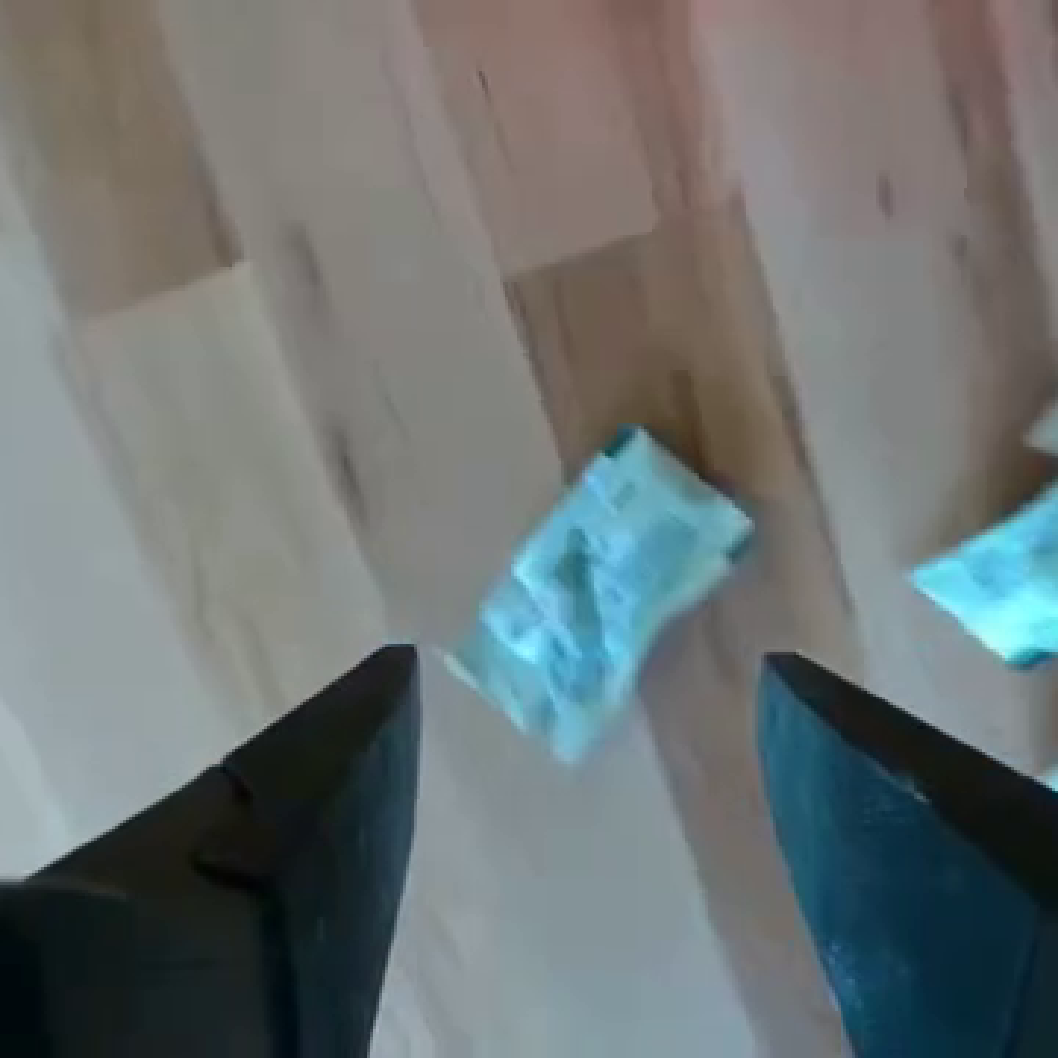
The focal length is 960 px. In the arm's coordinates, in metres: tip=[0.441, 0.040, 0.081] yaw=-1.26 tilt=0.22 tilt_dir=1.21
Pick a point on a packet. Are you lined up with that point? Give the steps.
Packet: pixel (639, 542)
Where the gripper would land: (640, 564)
Gap right in the image: about 0.000 m
Gap up in the image: about 0.004 m
Image right, in the arm's axes = (cos(yaw), sin(yaw)) = (cos(-1.26), sin(-1.26)) = (0.306, -0.952)
Image up, in the arm's axes = (-sin(yaw), cos(yaw)) = (0.952, 0.306)
Move = gap right * image right + gap up * image up = 0.000 * (0.306, -0.952) + 0.004 * (0.952, 0.306) = (0.004, 0.001) m
Target = tip + move = (0.441, 0.040) + (0.004, 0.001) = (0.445, 0.041) m
Distance to move = sqrt(0.004^2 + 0.001^2) = 0.004 m
Lined up (within 0.02 m)? 0.004 < 0.02, so yes
